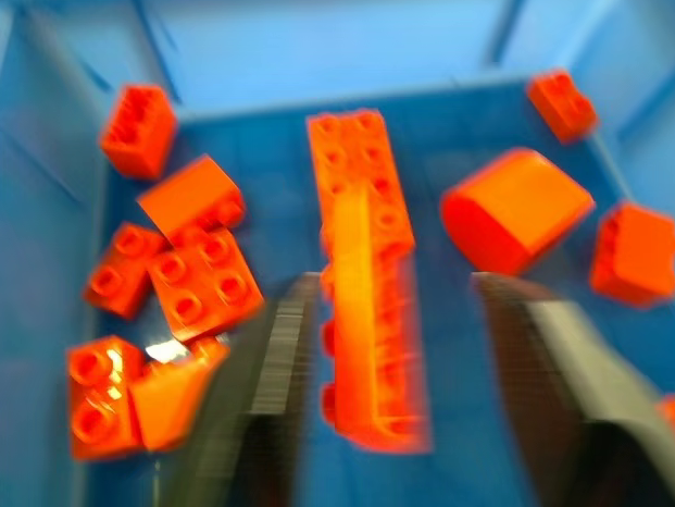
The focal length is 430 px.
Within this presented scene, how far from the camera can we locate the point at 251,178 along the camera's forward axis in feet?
0.638

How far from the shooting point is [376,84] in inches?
8.47

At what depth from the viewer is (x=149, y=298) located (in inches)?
6.59

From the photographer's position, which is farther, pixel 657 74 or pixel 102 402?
pixel 657 74

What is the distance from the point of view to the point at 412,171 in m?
0.199

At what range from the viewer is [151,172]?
7.39 inches

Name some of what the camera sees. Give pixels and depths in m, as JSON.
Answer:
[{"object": "long orange brick", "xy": [361, 286], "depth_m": 0.110}]

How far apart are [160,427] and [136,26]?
153 mm

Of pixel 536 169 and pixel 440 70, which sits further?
pixel 440 70

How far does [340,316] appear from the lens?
107 mm

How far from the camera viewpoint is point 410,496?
13.1 centimetres

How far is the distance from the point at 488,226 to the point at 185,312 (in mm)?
114

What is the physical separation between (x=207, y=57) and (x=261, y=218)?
75mm

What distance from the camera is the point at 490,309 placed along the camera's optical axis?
3.72 inches

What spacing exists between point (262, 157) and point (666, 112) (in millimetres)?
175

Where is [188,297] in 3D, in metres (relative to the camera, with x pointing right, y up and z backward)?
(-0.053, -0.016, -0.152)

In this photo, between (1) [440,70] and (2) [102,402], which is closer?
(2) [102,402]

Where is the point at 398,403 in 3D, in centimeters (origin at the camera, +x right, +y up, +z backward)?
(1.4, -3.4, -9.7)
